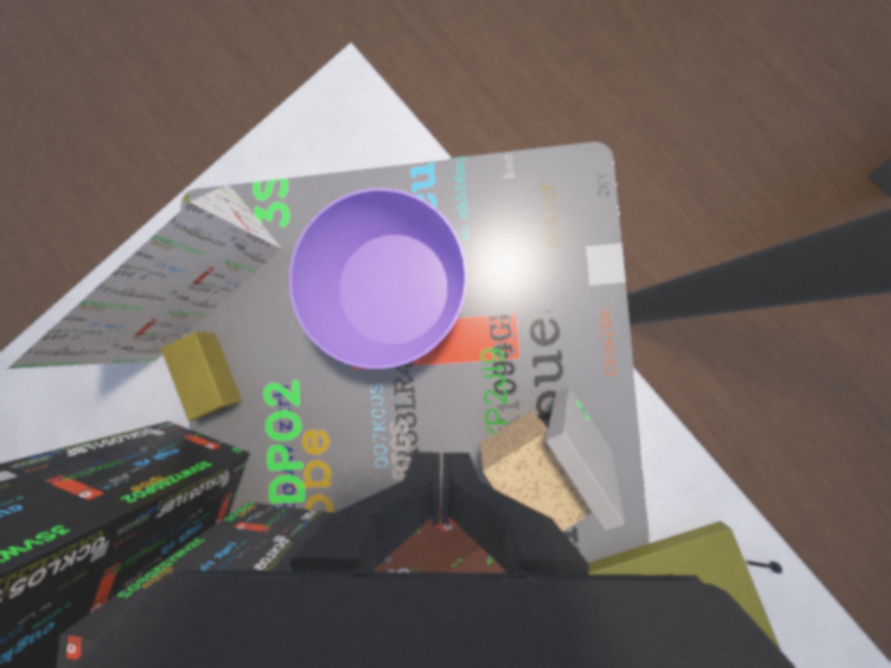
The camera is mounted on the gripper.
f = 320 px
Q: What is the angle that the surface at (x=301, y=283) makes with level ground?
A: 79 deg
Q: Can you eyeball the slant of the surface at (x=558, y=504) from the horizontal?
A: 0 deg
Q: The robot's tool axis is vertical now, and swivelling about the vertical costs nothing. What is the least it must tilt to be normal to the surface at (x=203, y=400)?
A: 0 deg
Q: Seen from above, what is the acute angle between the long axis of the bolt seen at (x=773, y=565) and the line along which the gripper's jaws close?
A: 6 deg
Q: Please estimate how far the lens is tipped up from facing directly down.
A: 5 deg
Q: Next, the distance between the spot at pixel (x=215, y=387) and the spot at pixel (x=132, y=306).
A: 71mm
